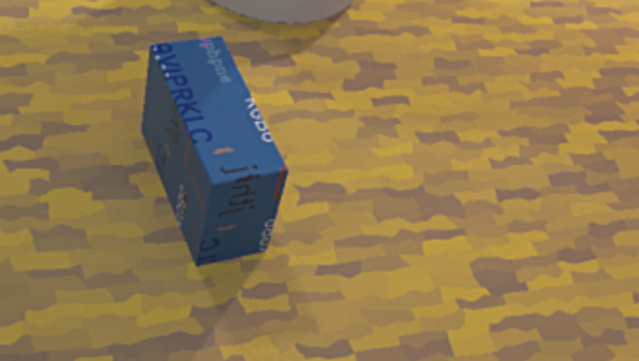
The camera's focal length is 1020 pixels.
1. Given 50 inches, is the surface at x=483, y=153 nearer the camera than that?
yes
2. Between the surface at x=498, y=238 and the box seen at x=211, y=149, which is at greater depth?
the surface at x=498, y=238
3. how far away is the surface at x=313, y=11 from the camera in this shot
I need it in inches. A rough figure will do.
27 inches
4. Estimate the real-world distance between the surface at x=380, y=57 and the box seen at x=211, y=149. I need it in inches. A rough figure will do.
9 inches
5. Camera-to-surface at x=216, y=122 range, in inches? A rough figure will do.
21 inches
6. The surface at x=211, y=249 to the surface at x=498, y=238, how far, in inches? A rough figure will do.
7 inches
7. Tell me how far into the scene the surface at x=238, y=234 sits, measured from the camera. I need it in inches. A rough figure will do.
22 inches
